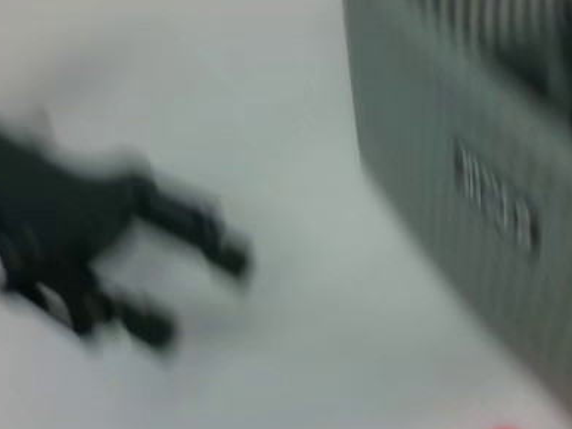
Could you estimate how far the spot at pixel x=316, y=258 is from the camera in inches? 17.7
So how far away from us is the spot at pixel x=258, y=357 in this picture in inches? 16.3
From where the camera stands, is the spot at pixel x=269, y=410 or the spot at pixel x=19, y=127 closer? spot at pixel x=269, y=410
